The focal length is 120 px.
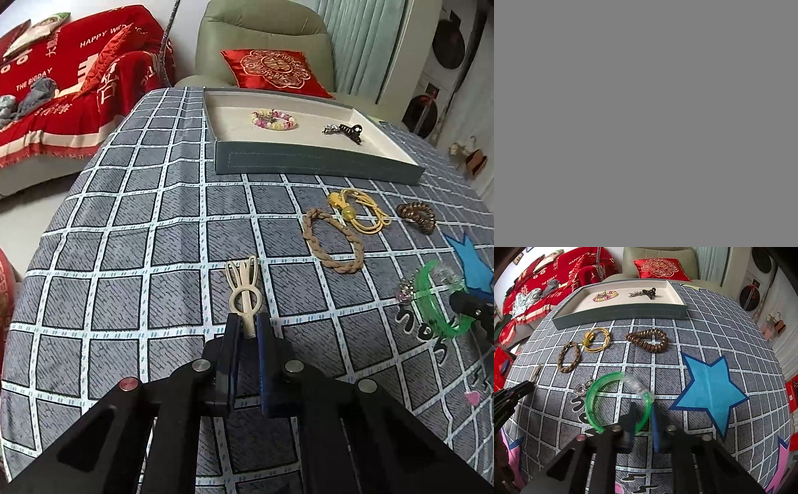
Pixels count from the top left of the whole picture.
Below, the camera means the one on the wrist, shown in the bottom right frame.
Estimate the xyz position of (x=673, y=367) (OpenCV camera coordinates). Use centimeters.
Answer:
(4.1, -1.2, 15.5)

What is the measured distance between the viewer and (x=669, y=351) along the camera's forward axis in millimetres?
169

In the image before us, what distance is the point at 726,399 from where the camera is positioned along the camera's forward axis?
0.130 m

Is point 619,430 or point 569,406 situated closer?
point 619,430

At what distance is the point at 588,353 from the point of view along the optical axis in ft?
0.553

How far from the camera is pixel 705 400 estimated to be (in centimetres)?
13.1

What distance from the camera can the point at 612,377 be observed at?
0.144 metres

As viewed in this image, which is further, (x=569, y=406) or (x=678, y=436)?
(x=569, y=406)

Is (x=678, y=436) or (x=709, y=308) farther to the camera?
(x=709, y=308)

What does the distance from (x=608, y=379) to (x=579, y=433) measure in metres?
0.078

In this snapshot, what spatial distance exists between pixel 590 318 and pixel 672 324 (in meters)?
0.163

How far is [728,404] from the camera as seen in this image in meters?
0.126

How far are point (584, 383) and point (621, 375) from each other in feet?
0.171

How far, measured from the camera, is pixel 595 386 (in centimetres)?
13.7

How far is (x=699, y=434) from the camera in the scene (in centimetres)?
11.2

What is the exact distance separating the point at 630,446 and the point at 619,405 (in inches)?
2.67

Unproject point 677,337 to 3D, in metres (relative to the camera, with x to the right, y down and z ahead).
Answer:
(0.058, -0.065, 0.183)
